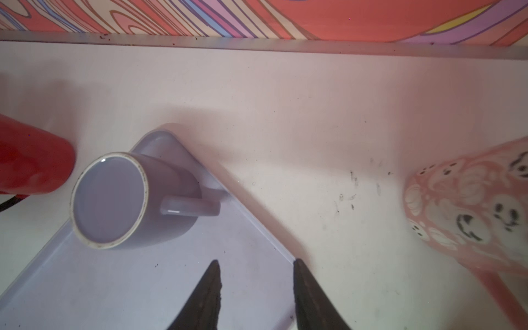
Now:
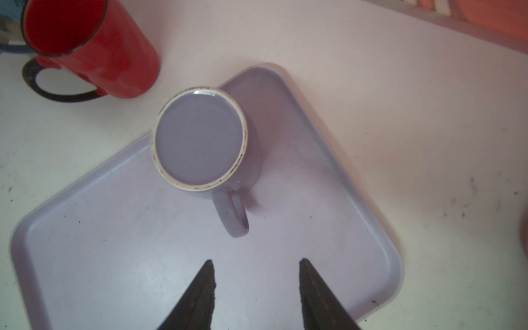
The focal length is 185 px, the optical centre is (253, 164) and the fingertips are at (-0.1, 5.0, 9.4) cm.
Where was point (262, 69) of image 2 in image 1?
[159, 131]
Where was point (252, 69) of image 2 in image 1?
[150, 134]
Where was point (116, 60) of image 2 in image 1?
[22, 167]
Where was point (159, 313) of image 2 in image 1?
out of view
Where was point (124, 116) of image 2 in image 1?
[48, 209]
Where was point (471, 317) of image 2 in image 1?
[383, 302]
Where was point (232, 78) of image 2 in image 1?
[136, 145]
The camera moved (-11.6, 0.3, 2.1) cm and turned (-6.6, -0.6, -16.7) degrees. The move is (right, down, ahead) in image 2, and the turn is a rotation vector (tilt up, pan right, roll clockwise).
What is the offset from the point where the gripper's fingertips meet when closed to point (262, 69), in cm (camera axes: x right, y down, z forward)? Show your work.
In image 1: (159, 131)
Lens distortion: small
Corrected for the turn = (159, 131) rotated by (6.6, 0.6, 16.7) degrees = (175, 82)
Disparity in x = 175 - 262 = -87 px
Pixels from centre = 175 - 253 = -78 px
Depth = (focal length * move right - pixels from centre * move ahead) / disparity = (185 * (-11.6) - (-78) * 2.1) / (-87) = (-2146 - (-163.8)) / (-87) = -1982.2 / (-87) = 22.8 cm
Right of the camera ~ 1.1 cm
Down from the camera ~ -11.0 cm
From the fingertips = (right, down, depth) - fingertips = (1.1, -11.0, 22.8) - (-0.1, 5.0, 9.4) = (1.2, -16.0, 13.4) cm
Between the fingers? no
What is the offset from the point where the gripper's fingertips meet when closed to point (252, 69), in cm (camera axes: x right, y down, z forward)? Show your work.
In image 1: (150, 134)
Lens distortion: small
Corrected for the turn = (150, 134) rotated by (6.6, 0.6, 16.7) degrees = (165, 83)
Disparity in x = 165 - 252 = -87 px
Pixels from centre = 165 - 253 = -88 px
Depth = (focal length * move right - pixels from centre * move ahead) / disparity = (185 * (-11.6) - (-88) * 2.1) / (-87) = (-2146 - (-184.8)) / (-87) = -1961.2 / (-87) = 22.5 cm
Right of the camera ~ -0.1 cm
Down from the camera ~ -10.8 cm
From the fingertips = (right, down, depth) - fingertips = (-0.1, -10.8, 22.5) - (-0.1, 5.0, 9.4) = (0.0, -15.8, 13.1) cm
Between the fingers? no
